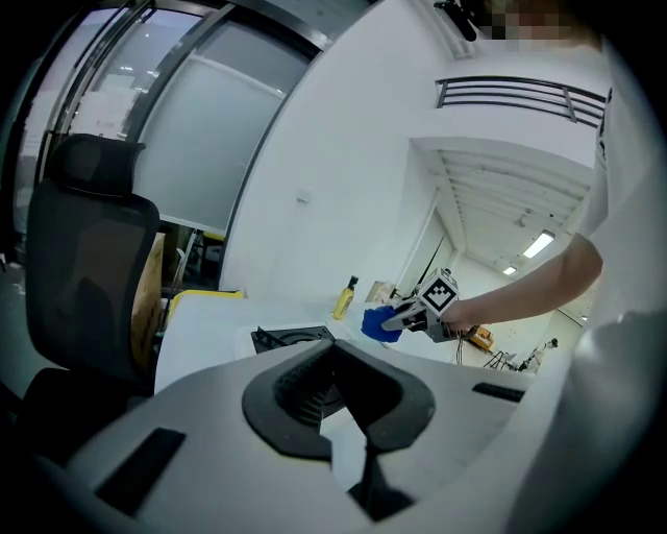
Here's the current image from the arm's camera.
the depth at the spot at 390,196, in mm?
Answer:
About 1526 mm from the camera.
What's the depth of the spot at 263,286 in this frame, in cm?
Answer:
112.7 cm from the camera.
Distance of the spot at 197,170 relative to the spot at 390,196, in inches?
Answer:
~68.2 in
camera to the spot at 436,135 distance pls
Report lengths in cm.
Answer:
I'd say 113.7 cm.
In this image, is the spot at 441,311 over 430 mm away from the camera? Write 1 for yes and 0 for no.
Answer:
0
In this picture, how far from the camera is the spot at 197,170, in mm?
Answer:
The depth is 827 mm.
